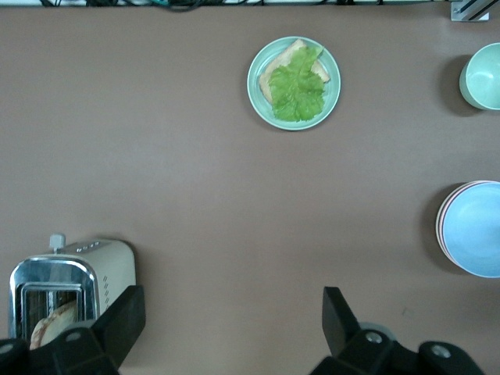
Q1. How far is the toaster seen at [86, 273] from the end effector fingertips?
A1. 44.4 cm

